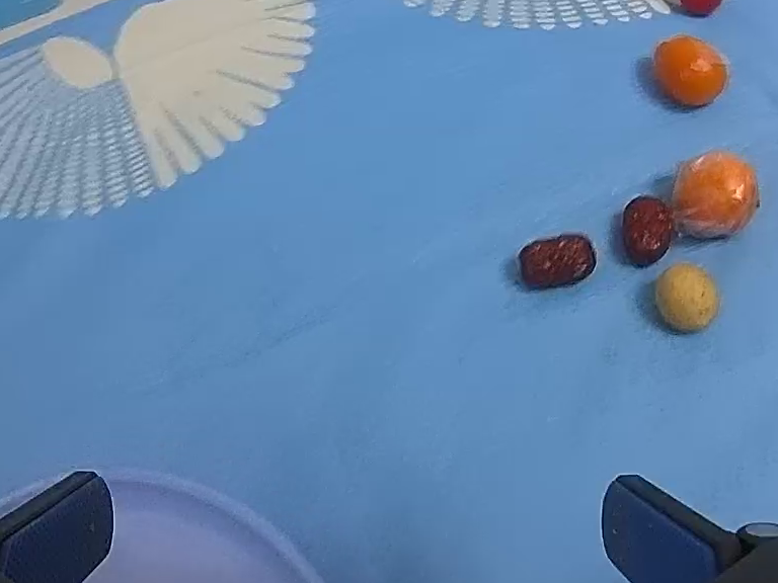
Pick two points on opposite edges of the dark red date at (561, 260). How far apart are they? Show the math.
Physical span ≈ 3.3 cm
Endpoints: (520, 269), (594, 254)
Apparent span = √((594 − 520)² + (269 − 254)²) = 76 px
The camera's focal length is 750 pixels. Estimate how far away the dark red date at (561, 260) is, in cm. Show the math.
Distance = focal length × physical span / apparent span = 750 × 3.3 / 76 = 32.6 cm
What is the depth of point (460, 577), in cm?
25.7
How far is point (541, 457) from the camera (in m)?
0.277
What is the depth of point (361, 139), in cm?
37.9
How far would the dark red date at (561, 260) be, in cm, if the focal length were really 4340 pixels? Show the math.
Distance = focal length × physical span / apparent span = 4340 × 3.3 / 76 = 188.4 cm
